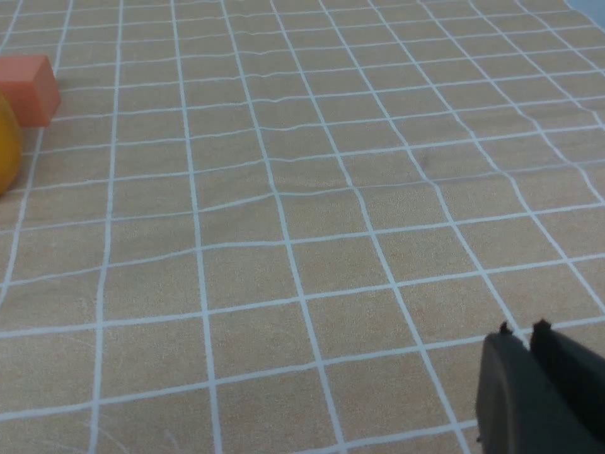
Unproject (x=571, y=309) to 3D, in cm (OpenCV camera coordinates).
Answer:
(12.7, 3.9, 27.1)

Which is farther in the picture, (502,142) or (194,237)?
(502,142)

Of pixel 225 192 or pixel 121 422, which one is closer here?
pixel 121 422

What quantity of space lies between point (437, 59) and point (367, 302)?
10.66 inches

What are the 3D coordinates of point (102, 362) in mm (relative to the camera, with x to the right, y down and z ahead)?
(-87, 59, 247)

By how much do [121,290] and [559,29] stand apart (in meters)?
0.442

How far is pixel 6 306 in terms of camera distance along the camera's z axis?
27.1 cm

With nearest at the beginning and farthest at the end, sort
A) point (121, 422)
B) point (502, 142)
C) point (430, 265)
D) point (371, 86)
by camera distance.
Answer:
point (121, 422) < point (430, 265) < point (502, 142) < point (371, 86)

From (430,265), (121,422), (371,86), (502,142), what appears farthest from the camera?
(371,86)

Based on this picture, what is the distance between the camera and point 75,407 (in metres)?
0.231

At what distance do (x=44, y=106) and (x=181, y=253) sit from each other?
171 millimetres

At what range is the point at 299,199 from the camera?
0.332 metres

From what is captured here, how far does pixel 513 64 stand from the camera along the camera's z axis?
462 mm

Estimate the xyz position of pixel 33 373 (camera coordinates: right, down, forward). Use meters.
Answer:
(-0.115, 0.063, 0.243)

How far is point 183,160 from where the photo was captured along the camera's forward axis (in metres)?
0.362

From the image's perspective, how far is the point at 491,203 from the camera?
0.329 meters

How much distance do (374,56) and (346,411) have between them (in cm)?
32.7

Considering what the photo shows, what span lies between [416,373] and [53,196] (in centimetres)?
22.8

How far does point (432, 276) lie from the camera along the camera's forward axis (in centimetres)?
28.6

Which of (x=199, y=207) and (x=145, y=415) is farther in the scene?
(x=199, y=207)

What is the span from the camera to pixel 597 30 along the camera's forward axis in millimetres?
512

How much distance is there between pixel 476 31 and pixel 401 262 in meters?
0.305

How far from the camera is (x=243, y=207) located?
12.87 inches
